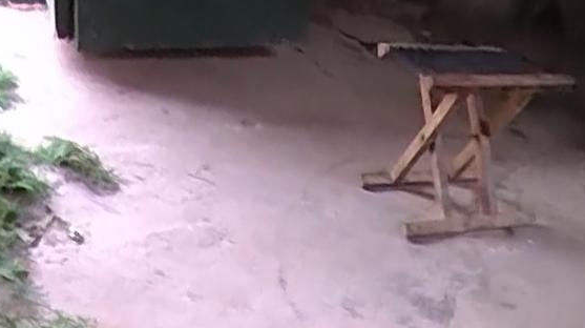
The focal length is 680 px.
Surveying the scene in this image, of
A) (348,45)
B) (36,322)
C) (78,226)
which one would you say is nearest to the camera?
(36,322)

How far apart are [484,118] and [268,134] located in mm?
528

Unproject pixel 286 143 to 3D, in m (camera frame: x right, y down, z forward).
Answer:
(-0.015, -0.049, 1.633)

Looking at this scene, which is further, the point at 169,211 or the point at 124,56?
the point at 124,56

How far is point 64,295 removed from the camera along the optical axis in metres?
1.10

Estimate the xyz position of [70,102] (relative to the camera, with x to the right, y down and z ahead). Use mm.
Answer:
(-521, -144, 1593)

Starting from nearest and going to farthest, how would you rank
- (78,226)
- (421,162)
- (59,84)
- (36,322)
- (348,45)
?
(36,322), (78,226), (421,162), (59,84), (348,45)

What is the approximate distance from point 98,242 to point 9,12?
95.2cm

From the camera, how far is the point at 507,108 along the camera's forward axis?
4.438 feet

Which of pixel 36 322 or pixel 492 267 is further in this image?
pixel 492 267

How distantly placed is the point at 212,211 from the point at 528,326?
621 millimetres

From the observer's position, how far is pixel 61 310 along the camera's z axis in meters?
1.05

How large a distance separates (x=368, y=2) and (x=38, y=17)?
48.55 inches

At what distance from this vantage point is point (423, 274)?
1229 millimetres

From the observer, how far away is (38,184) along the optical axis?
50.89 inches

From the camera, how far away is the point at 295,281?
122.7 cm

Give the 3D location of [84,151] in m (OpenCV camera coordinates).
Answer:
(-0.440, -0.026, 1.432)

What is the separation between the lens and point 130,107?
63.81 inches

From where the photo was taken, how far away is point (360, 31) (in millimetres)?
2231

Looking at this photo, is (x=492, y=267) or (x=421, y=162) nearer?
(x=492, y=267)

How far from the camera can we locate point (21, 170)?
4.241ft

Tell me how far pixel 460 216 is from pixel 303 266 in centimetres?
38.4

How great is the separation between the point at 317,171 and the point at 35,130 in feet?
2.05
